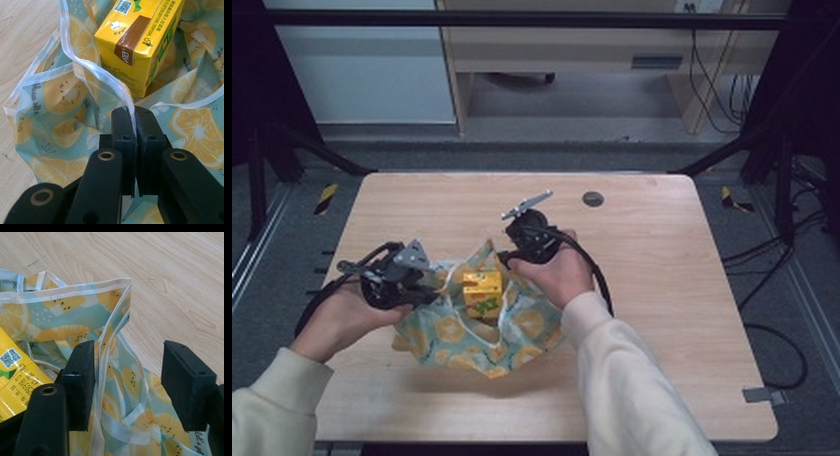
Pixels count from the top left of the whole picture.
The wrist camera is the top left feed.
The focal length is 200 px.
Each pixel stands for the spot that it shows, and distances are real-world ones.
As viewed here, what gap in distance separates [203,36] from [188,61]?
0.03m

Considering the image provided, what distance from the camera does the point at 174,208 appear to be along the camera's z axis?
6.8 cm

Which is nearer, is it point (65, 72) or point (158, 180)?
point (158, 180)

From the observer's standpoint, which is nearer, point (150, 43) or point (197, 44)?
point (150, 43)

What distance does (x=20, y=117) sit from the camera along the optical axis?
141mm

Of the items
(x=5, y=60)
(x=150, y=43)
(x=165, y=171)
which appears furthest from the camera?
(x=5, y=60)

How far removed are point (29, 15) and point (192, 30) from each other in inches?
8.16

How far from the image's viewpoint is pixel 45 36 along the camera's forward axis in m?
0.26

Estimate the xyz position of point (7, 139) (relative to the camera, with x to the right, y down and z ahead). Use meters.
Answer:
(-0.121, 0.032, 0.230)

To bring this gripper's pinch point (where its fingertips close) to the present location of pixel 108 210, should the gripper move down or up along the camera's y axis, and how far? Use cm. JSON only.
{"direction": "down", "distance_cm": 1.8}

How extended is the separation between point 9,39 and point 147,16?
207mm

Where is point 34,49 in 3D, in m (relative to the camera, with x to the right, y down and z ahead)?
(-0.099, -0.080, 0.254)

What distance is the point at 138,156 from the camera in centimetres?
8.6

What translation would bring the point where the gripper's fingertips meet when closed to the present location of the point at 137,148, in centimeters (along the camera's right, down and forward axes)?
(0.3, 1.0, -2.5)

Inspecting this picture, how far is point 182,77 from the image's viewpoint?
0.20m

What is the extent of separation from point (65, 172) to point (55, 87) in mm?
70

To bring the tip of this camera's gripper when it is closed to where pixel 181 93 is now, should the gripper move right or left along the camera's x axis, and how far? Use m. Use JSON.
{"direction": "right", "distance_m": 0.060}

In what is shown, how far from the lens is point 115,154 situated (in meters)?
0.07

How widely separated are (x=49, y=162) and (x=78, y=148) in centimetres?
2.7

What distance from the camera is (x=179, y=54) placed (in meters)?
0.23

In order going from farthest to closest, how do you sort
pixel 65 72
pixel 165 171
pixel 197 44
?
pixel 197 44 → pixel 65 72 → pixel 165 171

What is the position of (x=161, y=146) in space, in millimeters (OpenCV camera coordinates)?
(19, 13, 78)

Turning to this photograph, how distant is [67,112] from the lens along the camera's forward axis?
0.17 m

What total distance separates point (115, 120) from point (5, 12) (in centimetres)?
26.8

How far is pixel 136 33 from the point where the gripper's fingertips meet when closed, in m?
0.06

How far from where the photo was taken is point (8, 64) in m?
0.25

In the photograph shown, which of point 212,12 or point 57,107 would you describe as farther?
point 212,12
